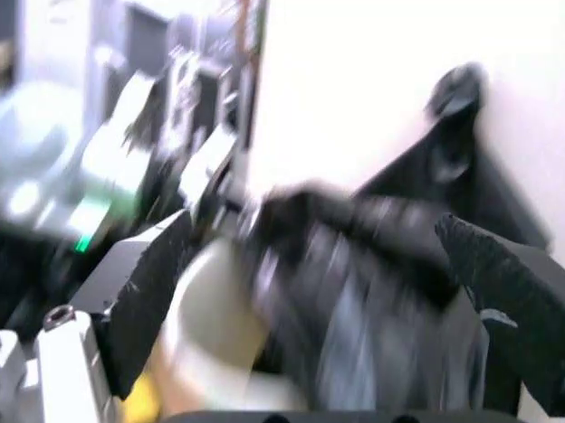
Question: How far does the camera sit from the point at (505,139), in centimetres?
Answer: roughly 38.8 centimetres

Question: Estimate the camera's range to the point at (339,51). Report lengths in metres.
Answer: roughly 0.641 metres

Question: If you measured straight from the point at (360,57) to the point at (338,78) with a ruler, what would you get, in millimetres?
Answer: roughly 62 millimetres

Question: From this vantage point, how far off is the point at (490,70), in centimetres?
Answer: roughly 40.8 centimetres

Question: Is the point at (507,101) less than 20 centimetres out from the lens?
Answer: no

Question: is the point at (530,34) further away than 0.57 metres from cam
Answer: no

